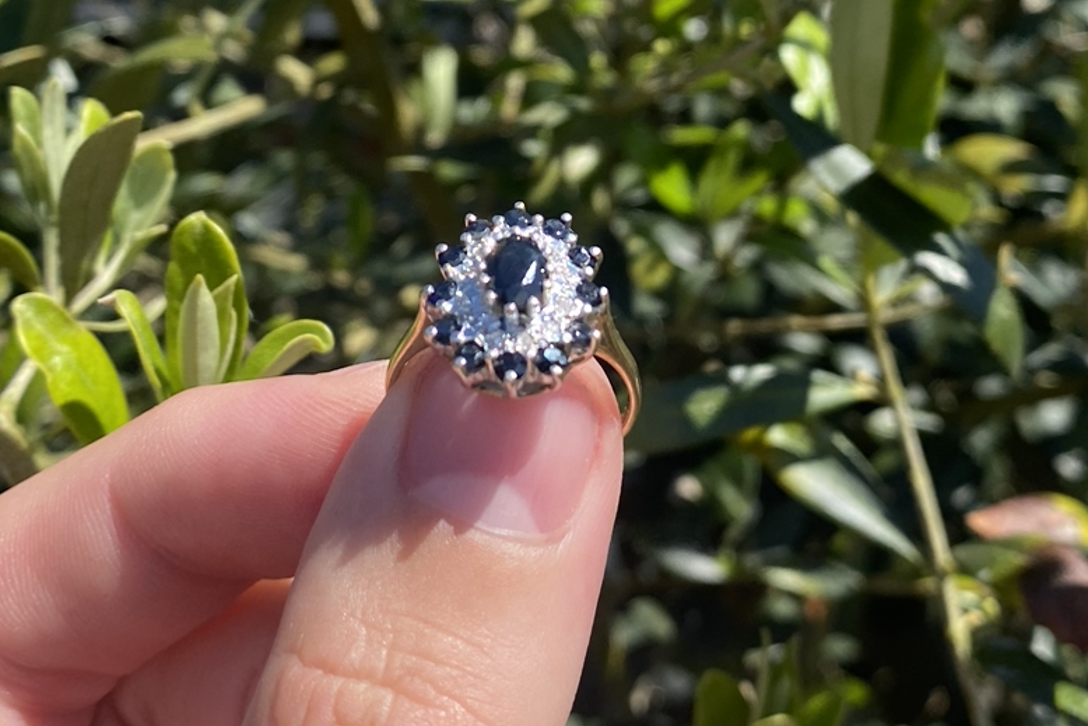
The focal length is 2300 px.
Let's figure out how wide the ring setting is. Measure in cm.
Something like 1.4 cm.

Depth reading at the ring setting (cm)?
Around 17.3 cm.

